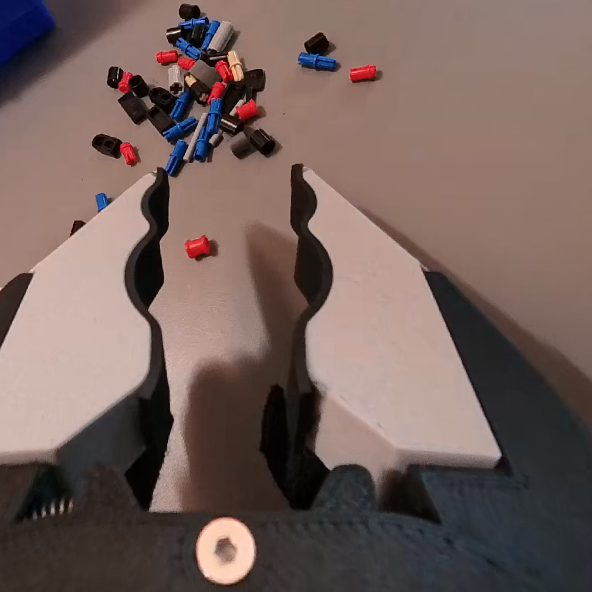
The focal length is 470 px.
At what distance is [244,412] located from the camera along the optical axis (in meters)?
0.161

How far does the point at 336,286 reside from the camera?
92 mm

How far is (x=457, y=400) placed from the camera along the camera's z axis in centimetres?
7.6

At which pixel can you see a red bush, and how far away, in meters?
[198, 247], 0.172 meters

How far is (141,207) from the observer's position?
0.107m

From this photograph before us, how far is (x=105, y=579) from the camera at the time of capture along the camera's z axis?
0.163 ft

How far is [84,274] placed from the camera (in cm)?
8.8
